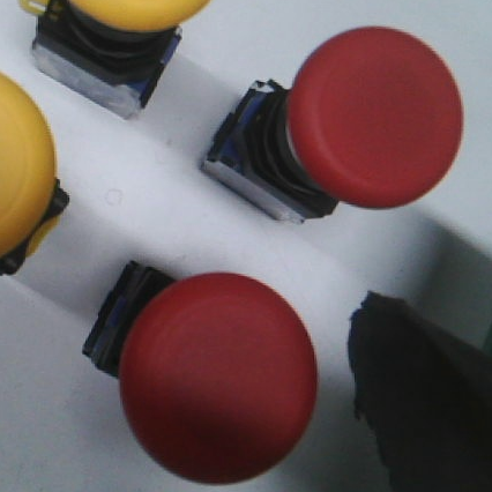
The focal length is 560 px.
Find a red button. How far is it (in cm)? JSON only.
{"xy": [218, 375], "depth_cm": 10.5}
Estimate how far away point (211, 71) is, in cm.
19.0
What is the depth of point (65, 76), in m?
0.172
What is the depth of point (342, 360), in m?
0.190
